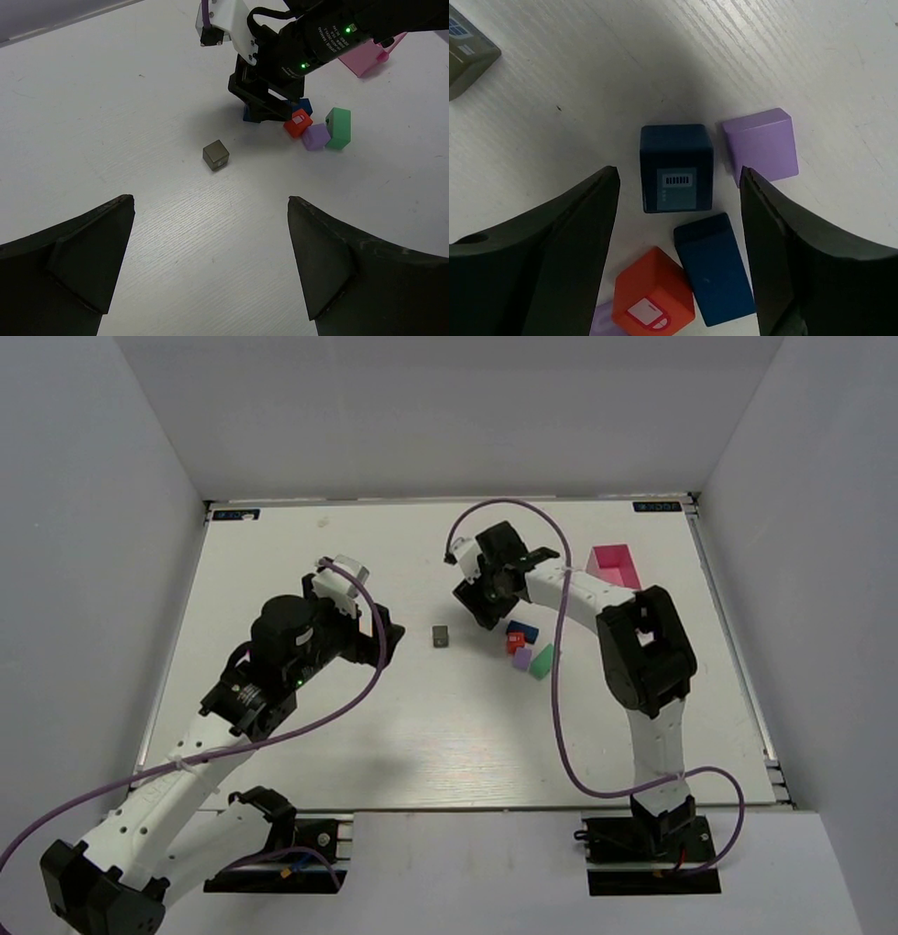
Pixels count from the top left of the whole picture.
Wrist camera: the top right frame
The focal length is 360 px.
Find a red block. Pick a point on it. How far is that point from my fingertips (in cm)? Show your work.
Where the fingertips would meet: pixel (678, 175), depth ≈ 14.9 cm
Red block: pixel (653, 299), depth ≈ 16.6 cm
Ahead = object depth - fingertip depth = 16.6 - 14.9 = 1.7 cm
Right of the fingertips ≈ -1.2 cm
Down from the fingertips ≈ 5.9 cm
Distance = sqrt(ahead^2 + right^2 + down^2) = sqrt(1.7^2 + (-1.2)^2 + 5.9^2) = 6.3 cm
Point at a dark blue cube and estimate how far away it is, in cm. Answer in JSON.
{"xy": [676, 168], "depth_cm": 14.3}
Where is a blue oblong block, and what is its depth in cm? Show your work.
Position in the image: (715, 269)
Edges: (689, 278), (741, 261)
Size in pixels = sqrt((741 - 689)^2 + (278 - 261)^2) = 55 px
True size ≈ 2.9 cm
Depth = focal length * true size / size in pixels = 360 * 2.9 / 55 = 19.0 cm
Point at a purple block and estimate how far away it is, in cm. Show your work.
Position in the image: (760, 145)
Edges: (729, 156), (795, 139)
Size in pixels = sqrt((795 - 729)^2 + (156 - 139)^2) = 68 px
True size ≈ 3.1 cm
Depth = focal length * true size / size in pixels = 360 * 3.1 / 68 = 16.4 cm
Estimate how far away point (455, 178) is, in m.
0.167
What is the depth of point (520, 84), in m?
0.155
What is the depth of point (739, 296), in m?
0.190
